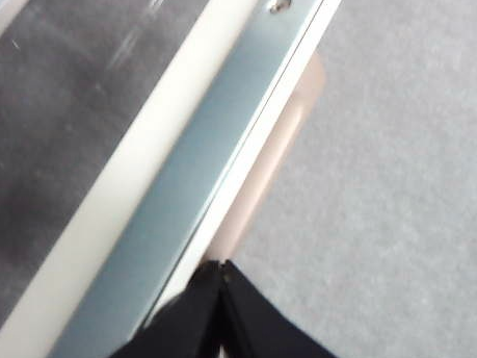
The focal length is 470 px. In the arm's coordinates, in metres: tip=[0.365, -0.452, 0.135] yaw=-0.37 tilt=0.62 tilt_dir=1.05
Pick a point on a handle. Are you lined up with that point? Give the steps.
Handle: at (281, 154)
Spot straight below the gripper: (198, 298)
Error right in the image: about 0.020 m
Error up in the image: about 0.042 m
Image right, in the arm's axes = (cos(yaw), sin(yaw)) = (cos(-0.37), sin(-0.37)) = (0.932, -0.362)
Image up, in the arm's axes = (-sin(yaw), cos(yaw)) = (0.362, 0.932)
Move = error right * image right + error up * image up = 0.020 * (0.932, -0.362) + 0.042 * (0.362, 0.932) = (0.034, 0.032) m
Target = tip + move = (0.365, -0.452) + (0.034, 0.032) = (0.399, -0.420) m
Distance to move = sqrt(0.034^2 + 0.032^2) = 0.047 m
Lined up (within 0.02 m)? 0.047 >= 0.02, so no
